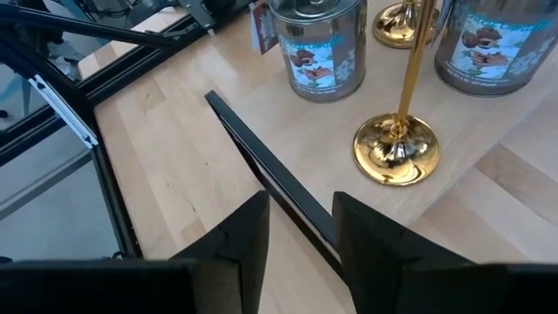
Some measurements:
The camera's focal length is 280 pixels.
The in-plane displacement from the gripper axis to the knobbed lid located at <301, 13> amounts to 0.2in to the right and 3.1in up.
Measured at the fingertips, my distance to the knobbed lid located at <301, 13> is 5.9in.
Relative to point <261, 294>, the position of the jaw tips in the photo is higher.
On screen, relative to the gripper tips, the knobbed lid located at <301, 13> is higher.
